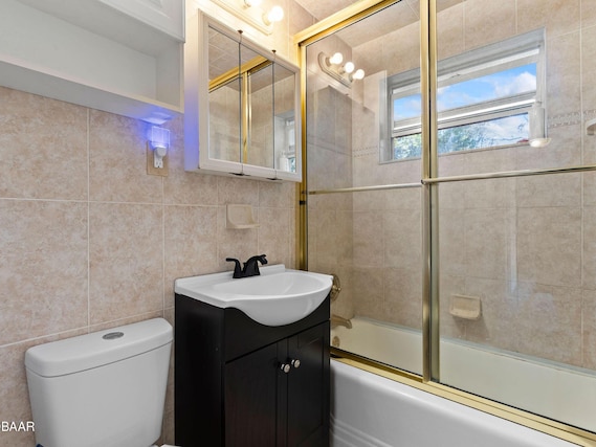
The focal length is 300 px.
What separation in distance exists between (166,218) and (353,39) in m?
1.48

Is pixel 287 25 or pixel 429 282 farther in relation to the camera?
pixel 287 25

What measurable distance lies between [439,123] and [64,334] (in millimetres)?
1776

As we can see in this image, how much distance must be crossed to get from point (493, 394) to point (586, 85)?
1.46 meters

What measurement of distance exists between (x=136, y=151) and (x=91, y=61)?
31 centimetres

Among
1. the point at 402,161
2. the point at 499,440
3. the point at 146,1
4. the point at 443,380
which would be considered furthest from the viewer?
the point at 402,161

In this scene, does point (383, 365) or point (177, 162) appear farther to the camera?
point (383, 365)

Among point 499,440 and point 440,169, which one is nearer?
point 499,440

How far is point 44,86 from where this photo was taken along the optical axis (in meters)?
0.81

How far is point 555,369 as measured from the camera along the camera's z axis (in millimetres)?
1529

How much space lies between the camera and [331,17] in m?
1.71

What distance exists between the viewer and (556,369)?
153 cm

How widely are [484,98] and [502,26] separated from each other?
0.36m

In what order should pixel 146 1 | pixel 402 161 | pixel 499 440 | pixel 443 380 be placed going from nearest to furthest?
1. pixel 146 1
2. pixel 499 440
3. pixel 443 380
4. pixel 402 161

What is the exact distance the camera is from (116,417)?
0.86 m

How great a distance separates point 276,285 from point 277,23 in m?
1.47

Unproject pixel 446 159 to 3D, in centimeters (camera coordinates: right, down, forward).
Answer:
(73, -31, 152)

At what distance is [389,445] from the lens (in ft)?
4.23

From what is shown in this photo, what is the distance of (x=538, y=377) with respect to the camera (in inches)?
59.7

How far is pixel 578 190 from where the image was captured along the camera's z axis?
1.45 m

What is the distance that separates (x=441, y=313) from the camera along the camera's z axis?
4.94ft

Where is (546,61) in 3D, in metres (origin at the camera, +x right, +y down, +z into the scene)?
(1.19, -0.78, 1.51)

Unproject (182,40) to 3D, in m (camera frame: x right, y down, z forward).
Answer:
(-0.40, -0.63, 1.02)
